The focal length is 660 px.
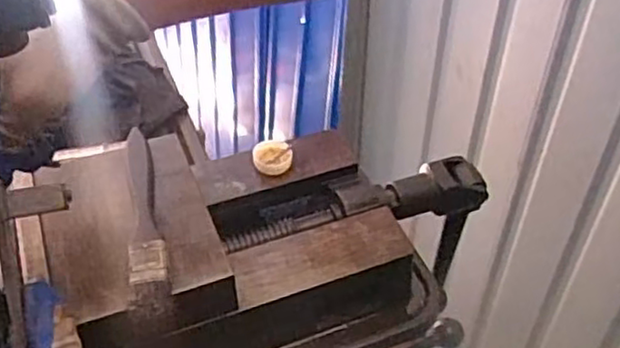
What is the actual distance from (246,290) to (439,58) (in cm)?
75.7

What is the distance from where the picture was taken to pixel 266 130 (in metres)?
2.229

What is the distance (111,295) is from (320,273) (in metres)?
0.147

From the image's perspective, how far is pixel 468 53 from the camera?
3.472 feet

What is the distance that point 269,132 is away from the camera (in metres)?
2.223

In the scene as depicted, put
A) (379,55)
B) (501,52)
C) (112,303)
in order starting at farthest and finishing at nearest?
(379,55), (501,52), (112,303)

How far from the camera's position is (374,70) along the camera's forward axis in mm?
1279

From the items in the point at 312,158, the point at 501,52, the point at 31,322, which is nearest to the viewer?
the point at 31,322

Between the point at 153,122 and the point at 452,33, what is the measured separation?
1.866ft

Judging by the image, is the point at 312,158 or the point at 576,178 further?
the point at 576,178

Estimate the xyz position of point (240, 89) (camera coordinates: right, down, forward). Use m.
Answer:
(-0.227, -0.277, 2.172)

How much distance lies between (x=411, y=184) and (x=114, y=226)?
251 millimetres

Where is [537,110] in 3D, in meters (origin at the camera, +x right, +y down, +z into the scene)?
(0.343, -0.096, 1.000)

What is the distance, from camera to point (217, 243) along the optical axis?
0.452m

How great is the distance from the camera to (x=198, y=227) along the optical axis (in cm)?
45.9

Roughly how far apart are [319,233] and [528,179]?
0.645 meters

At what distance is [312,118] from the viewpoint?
219.1 centimetres

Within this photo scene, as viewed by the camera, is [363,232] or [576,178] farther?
[576,178]

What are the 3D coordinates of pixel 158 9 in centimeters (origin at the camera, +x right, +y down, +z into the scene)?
(-9.3, -10.1, 40.6)

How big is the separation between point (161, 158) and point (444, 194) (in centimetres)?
23.8

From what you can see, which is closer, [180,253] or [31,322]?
[31,322]

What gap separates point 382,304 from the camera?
517 millimetres

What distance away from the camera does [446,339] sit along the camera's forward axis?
583mm
